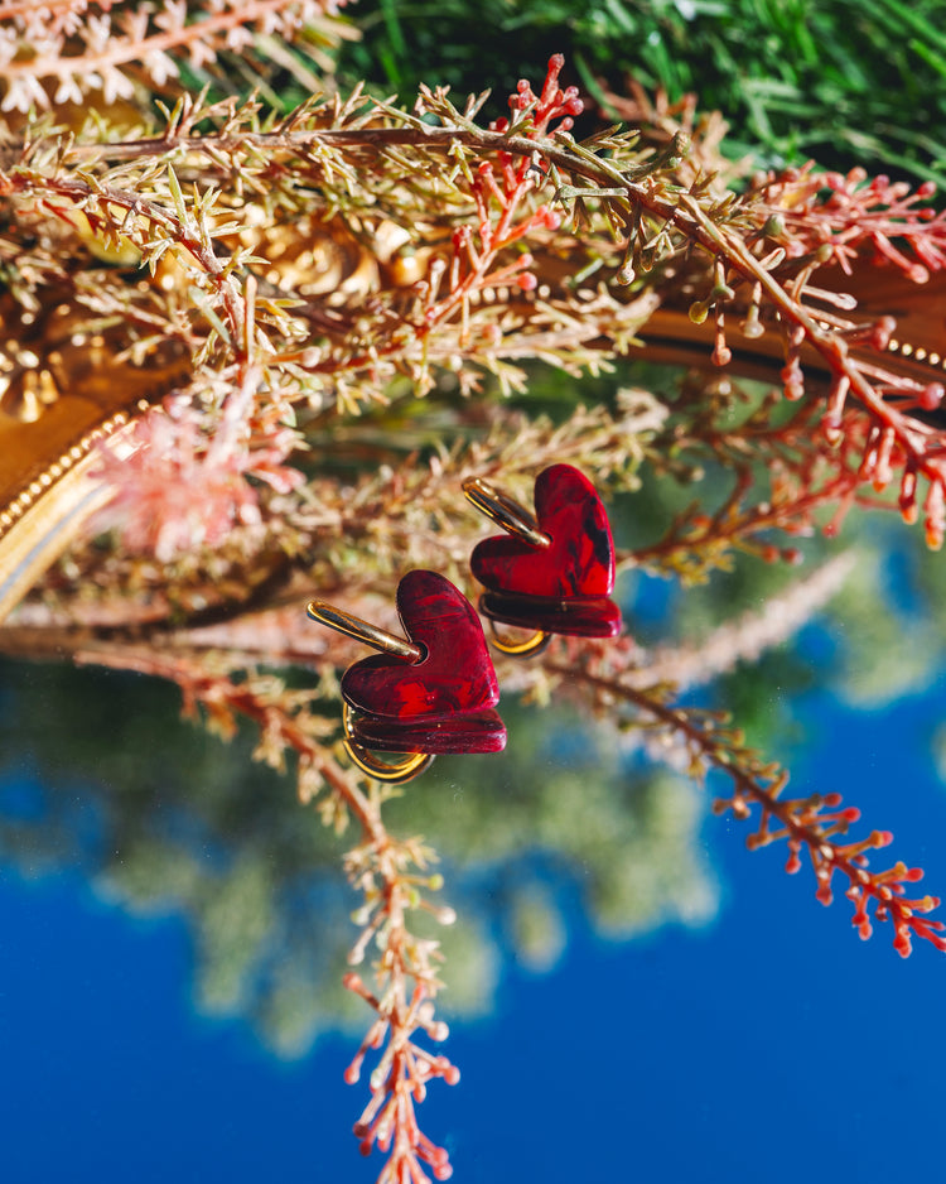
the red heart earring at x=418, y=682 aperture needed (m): 0.017
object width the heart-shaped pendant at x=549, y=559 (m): 0.019
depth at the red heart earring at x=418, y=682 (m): 0.130
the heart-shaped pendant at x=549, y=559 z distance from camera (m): 0.140
